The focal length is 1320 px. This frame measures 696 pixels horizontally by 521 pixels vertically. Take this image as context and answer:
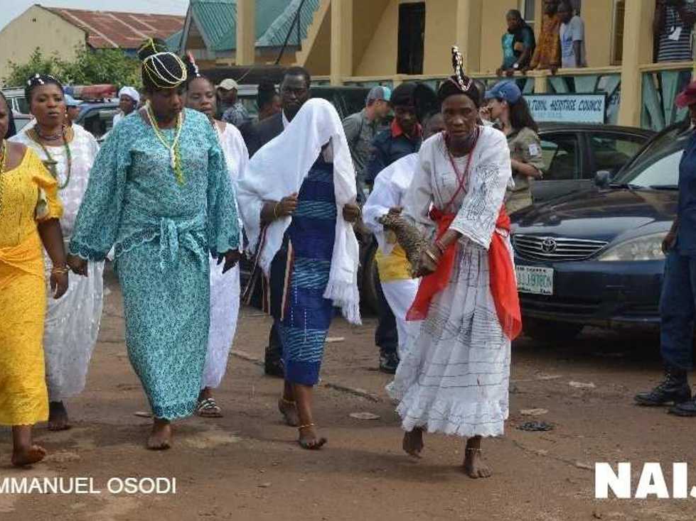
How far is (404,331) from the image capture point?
782 centimetres

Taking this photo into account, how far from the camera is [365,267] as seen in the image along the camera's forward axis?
11.1 m

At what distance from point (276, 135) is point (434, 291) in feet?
8.63

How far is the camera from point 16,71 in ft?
120

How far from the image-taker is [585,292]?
28.8 feet

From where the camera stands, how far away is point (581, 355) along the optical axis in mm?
9667

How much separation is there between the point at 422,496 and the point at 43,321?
2087 mm

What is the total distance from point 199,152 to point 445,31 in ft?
57.7

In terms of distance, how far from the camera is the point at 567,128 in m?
11.8

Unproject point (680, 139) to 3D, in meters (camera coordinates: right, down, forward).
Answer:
(2.56, -0.93, 10.12)

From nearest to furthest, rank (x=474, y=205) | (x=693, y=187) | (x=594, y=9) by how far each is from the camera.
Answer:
(x=474, y=205), (x=693, y=187), (x=594, y=9)

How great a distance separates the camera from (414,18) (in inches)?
971

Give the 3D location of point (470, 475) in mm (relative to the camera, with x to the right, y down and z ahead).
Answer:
(575, 1015, 6198)

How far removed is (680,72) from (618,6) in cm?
358

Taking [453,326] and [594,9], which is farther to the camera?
[594,9]

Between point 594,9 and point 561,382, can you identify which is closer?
point 561,382

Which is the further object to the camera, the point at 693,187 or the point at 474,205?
the point at 693,187

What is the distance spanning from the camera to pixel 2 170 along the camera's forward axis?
6325mm

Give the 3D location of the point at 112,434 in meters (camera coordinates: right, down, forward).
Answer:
(-1.24, 0.92, 6.95)

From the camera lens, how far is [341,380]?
28.4 feet

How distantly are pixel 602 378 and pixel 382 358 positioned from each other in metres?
1.48

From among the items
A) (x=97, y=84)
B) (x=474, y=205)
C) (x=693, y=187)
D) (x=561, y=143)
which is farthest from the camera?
(x=97, y=84)

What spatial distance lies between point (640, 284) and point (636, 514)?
3.18m
